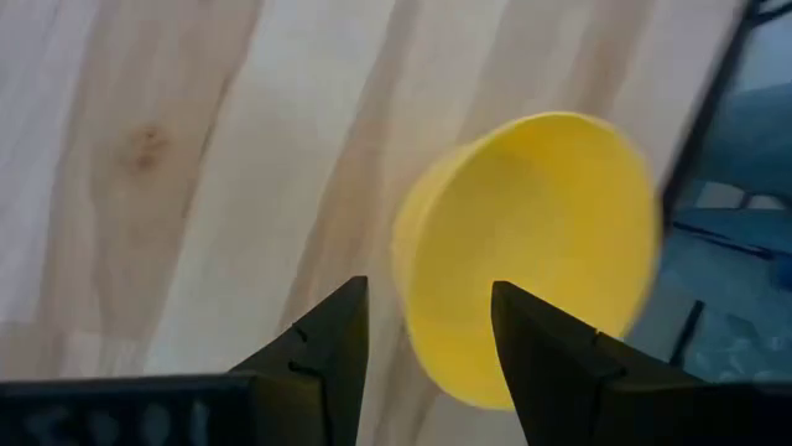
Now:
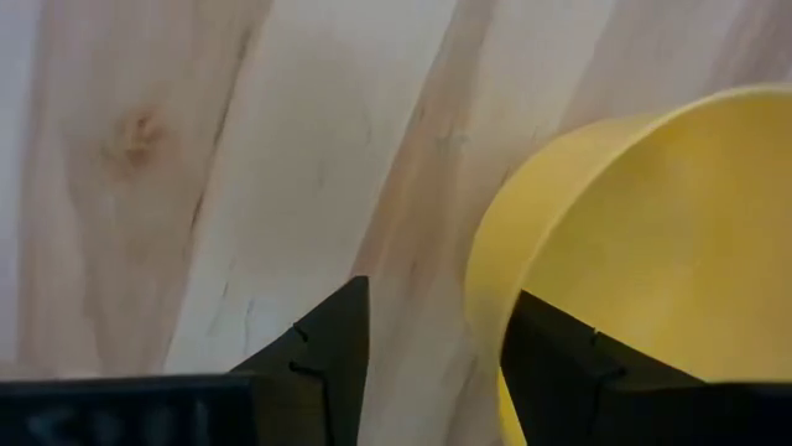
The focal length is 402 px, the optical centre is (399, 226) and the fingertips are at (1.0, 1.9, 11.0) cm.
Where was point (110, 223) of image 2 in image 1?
[120, 213]
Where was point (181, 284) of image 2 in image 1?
[172, 263]
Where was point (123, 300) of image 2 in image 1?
[125, 275]
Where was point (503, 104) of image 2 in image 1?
[413, 124]
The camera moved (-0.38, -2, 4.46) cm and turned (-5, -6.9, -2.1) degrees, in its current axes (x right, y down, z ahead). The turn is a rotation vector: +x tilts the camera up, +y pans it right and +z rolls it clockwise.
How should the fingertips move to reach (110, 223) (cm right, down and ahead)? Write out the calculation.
Match in image 1: (120, 213)
Lens distortion: small
Corrected for the turn = (120, 213) rotated by (5, 6.9, 2.1) degrees = (186, 171)
Parallax in x = 186 - 110 = 76 px
Pixels from centre = 186 - 399 = -213 px
Depth = (focal length * move right - pixels from centre * move ahead) / parallax = (402 * (-0.38) - (-213) * 4.46) / 76 = (-152.76 - (-949.98)) / 76 = 797.22 / 76 = 10.5 cm
Right of the camera = (x - centre x) * depth / focal length = (110 - 399) * 10.5 / 402 = -7.5 cm
Down from the camera = (y - centre y) * depth / focal length = (223 - 226) * 10.5 / 402 = -0.1 cm
Offset = (right, down, depth) - fingertips = (-7.5, -0.1, 10.5) - (1.0, 1.9, 11.0) = (-8.5, -2.0, -0.5) cm
Between the fingers? no
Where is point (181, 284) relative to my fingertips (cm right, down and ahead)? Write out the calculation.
Match in image 1: (172, 263)
Lens distortion: small
Corrected for the turn = (172, 263) rotated by (5, 6.9, 2.1) degrees = (232, 220)
Parallax in y = 220 - 284 = -64 px
Pixels from centre = 220 - 226 = -6 px
Depth = (focal length * move down - pixels from centre * move ahead) / parallax = (402 * (-2) - (-6) * 4.46) / (-64) = (-804 - (-26.76)) / (-64) = -777.24 / (-64) = 12.1 cm
Right of the camera = (x - centre x) * depth / focal length = (181 - 399) * 12.1 / 402 = -6.6 cm
Down from the camera = (y - centre y) * depth / focal length = (284 - 226) * 12.1 / 402 = 1.7 cm
Offset = (right, down, depth) - fingertips = (-6.6, 1.7, 12.1) - (1.0, 1.9, 11.0) = (-7.6, -0.2, 1.1) cm
Between the fingers? no
